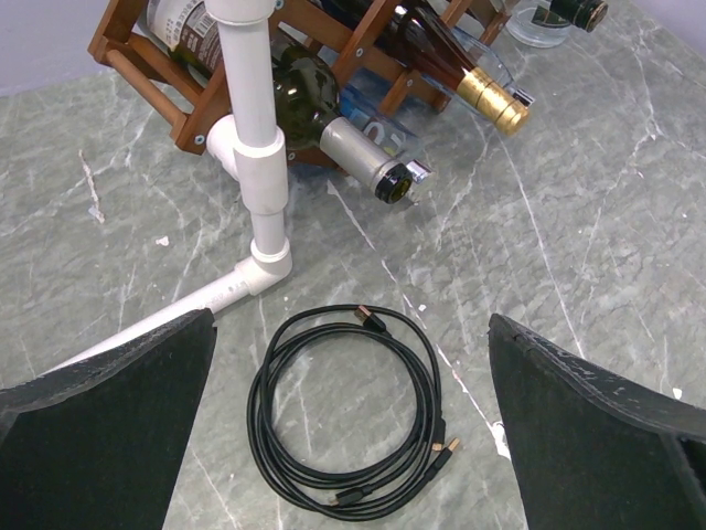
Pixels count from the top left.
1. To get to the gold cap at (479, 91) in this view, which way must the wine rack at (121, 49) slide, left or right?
right
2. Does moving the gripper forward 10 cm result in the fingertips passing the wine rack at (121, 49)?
no
